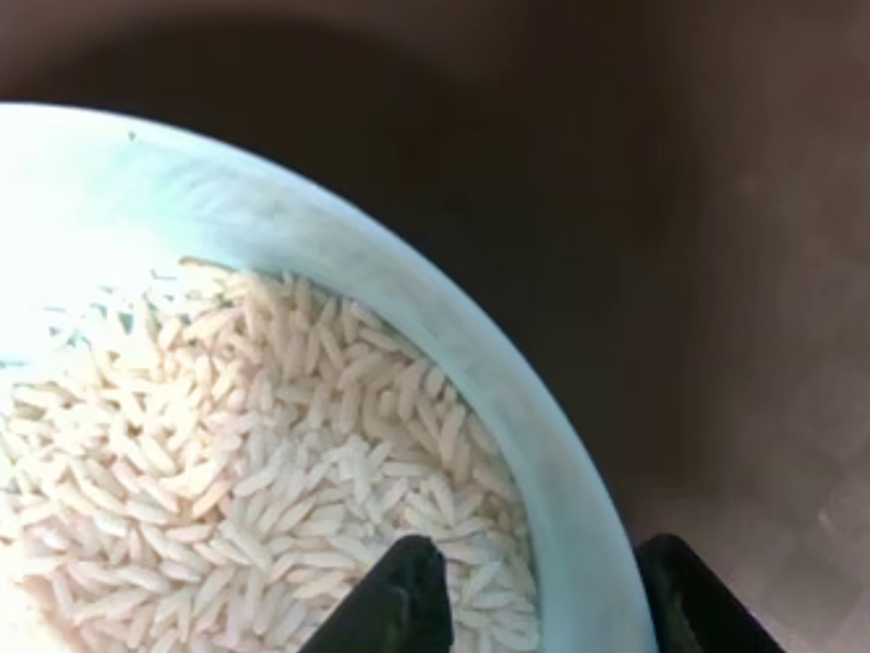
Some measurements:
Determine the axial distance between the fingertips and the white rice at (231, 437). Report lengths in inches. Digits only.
0.6
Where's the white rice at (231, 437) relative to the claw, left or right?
left
